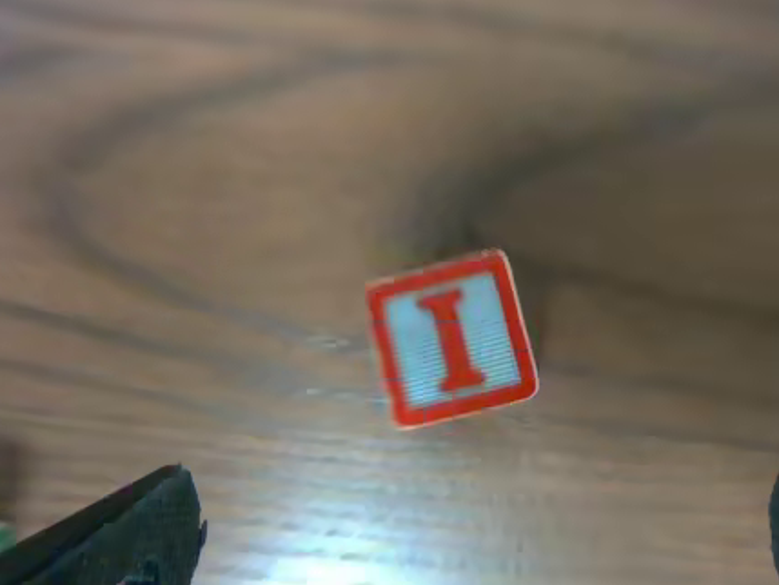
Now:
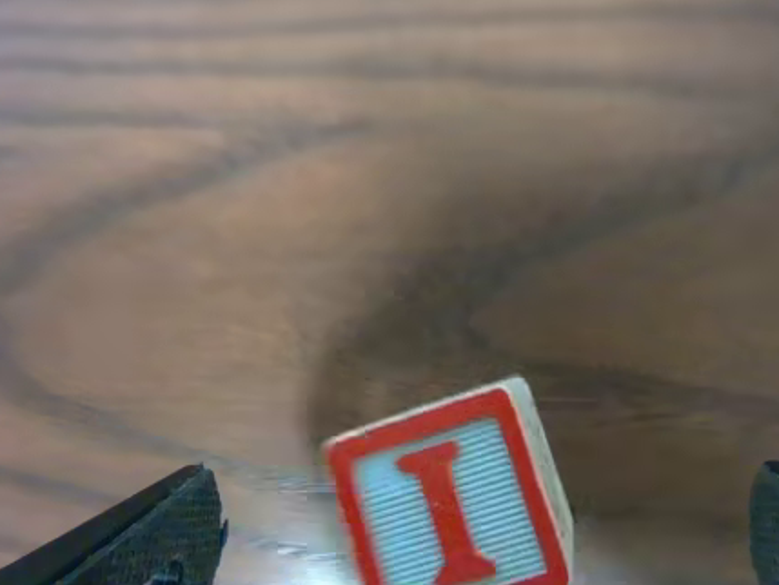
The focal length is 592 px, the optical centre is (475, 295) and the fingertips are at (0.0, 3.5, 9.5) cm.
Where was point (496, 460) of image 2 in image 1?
[491, 304]
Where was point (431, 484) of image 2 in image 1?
[442, 318]
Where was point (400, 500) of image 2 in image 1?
[418, 329]
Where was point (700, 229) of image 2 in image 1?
[656, 158]
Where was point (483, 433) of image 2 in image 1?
[483, 284]
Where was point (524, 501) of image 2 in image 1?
[509, 334]
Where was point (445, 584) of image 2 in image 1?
[448, 388]
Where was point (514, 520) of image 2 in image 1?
[500, 347]
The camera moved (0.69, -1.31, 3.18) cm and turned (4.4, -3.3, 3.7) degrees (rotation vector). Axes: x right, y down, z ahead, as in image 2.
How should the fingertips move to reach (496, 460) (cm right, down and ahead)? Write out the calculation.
In image 1: (491, 304)
Lens distortion: small
Corrected for the turn = (491, 304) rotated by (-4.4, 3.3, -3.7) degrees = (527, 348)
Disparity in y = 348 - 460 = -112 px
Pixels from centre = 348 - 295 = 53 px
Depth = (focal length · move down - pixels from centre · move ahead) / disparity = (592 · (-1.31) - 53 · 3.18) / (-112) = (-775.52 - 168.54) / (-112) = -944.06 / (-112) = 8.4 cm
Right of the camera = (x - centre x) · depth / focal length = (496 - 475) · 8.4 / 592 = 0.3 cm
Down from the camera = (y - centre y) · depth / focal length = (460 - 295) · 8.4 / 592 = 2.3 cm
From the fingertips = (right, down, depth) - fingertips = (0.3, 2.3, 8.4) - (0.0, 3.5, 9.5) = (0.3, -1.2, -1.1) cm
If I closed now, would that point be between the fingertips? maybe
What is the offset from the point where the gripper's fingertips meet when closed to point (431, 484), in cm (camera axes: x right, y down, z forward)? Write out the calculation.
In image 1: (442, 318)
Lens distortion: small
Corrected for the turn = (442, 318) rotated by (-4.4, 3.3, -3.7) degrees = (479, 365)
Disparity in y = 365 - 484 = -119 px
Pixels from centre = 365 - 295 = 70 px
Depth = (focal length · move down - pixels from centre · move ahead) / disparity = (592 · (-1.31) - 70 · 3.18) / (-119) = (-775.52 - 222.6) / (-119) = -998.12 / (-119) = 8.4 cm
Right of the camera = (x - centre x) · depth / focal length = (431 - 475) · 8.4 / 592 = -0.6 cm
Down from the camera = (y - centre y) · depth / focal length = (484 - 295) · 8.4 / 592 = 2.7 cm
From the fingertips = (right, down, depth) - fingertips = (-0.6, 2.7, 8.4) - (0.0, 3.5, 9.5) = (-0.6, -0.8, -1.1) cm
If I closed now, would that point be between the fingertips? maybe
